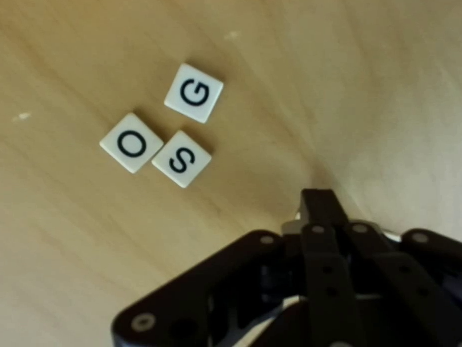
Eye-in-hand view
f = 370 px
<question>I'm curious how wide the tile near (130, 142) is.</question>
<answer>1.9cm.</answer>
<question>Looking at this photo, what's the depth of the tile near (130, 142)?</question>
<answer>15.0cm.</answer>
